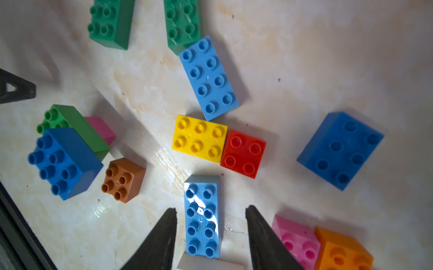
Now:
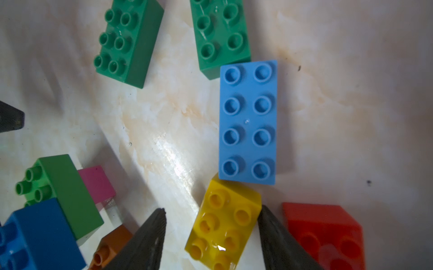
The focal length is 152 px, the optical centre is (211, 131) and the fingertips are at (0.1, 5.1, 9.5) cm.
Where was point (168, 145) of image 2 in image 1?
[152, 88]
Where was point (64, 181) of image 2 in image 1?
[76, 120]
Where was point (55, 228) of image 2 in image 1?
[78, 144]
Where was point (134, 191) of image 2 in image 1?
[130, 129]
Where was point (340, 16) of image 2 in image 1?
out of view
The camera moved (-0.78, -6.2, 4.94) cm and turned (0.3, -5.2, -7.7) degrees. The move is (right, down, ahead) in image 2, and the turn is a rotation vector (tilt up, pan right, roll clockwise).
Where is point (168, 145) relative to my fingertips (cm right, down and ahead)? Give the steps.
Match in image 1: (152, 88)
Lens distortion: small, but non-square pixels can throw off triangulation
Estimated depth ≈ 12.4 cm
Right of the camera = (x - centre x) * depth / focal length = (168 - 211) * 12.4 / 152 = -3.5 cm
Down from the camera = (y - centre y) * depth / focal length = (145 - 131) * 12.4 / 152 = 1.1 cm
From the fingertips = (right, down, depth) - fingertips = (-3.5, 1.1, 12.4) - (0.1, 5.1, 9.5) = (-3.6, -4.0, 2.9) cm
Between the fingers? no
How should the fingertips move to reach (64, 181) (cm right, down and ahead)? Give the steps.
Match in image 1: (76, 120)
Lens distortion: small
Without the rotation = (76, 120) rotated by (-0.3, 5.2, 7.7) degrees = (101, 106)
Parallax in y = 106 - 181 = -75 px
Pixels from centre = 106 - 131 = -25 px
Depth = (focal length * move down - pixels from centre * move ahead) / parallax = (152 * (-6.2) - (-25) * 4.94) / (-75) = (-942.4 - (-123.5)) / (-75) = -818.9 / (-75) = 10.9 cm
Right of the camera ≈ -10.6 cm
Down from the camera ≈ 3.4 cm
From the fingertips = (right, down, depth) - fingertips = (-10.6, 3.4, 10.9) - (0.1, 5.1, 9.5) = (-10.7, -1.7, 1.4) cm
Between the fingers? no
